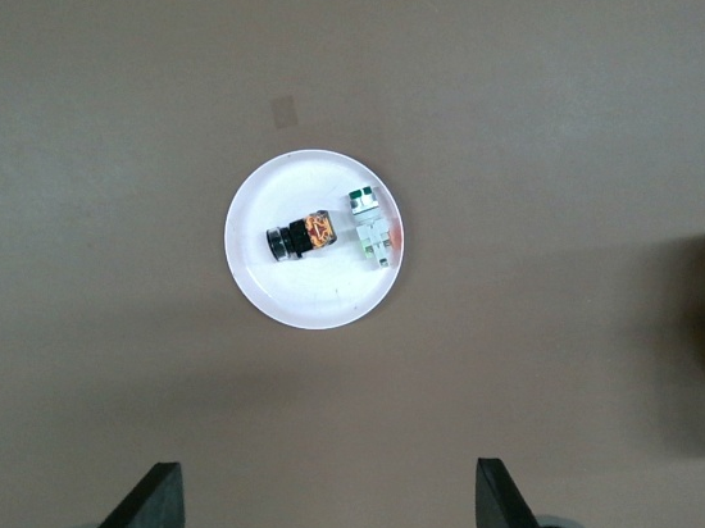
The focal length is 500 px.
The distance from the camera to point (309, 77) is 51.3 cm.
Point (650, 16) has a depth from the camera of 49.5 cm.
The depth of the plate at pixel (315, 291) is 53.8 cm.
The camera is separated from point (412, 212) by 52.5 cm.
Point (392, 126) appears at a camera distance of 51.6 cm.
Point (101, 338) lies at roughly 55.2 cm from the camera.
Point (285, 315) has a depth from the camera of 53.4 cm.
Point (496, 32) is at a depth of 50.2 cm.
